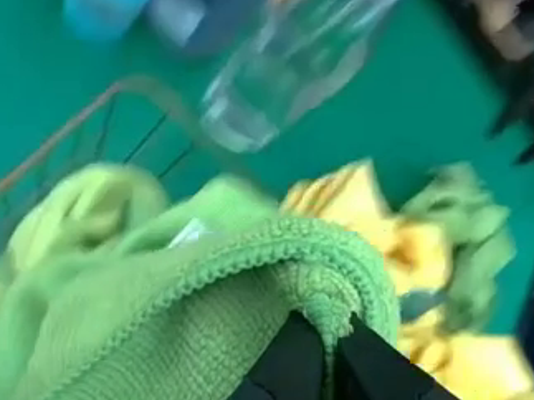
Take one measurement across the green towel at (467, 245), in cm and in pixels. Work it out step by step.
Actual size ≈ 17.2 cm
Endpoints: (439, 171), (492, 308)
Apparent size = √((492 − 439)² + (308 − 171)²) = 147 px
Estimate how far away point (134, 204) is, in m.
0.348
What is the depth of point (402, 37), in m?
0.680
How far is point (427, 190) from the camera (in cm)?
57.7
